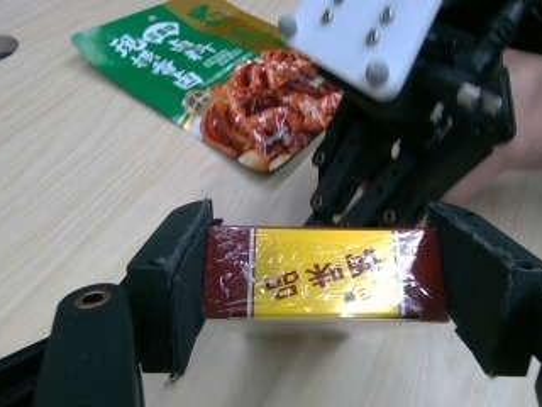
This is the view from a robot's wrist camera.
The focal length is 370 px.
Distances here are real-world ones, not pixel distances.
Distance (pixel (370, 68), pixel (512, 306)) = 74 mm
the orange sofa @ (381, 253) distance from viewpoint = No orange sofa in view
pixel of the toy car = Not found
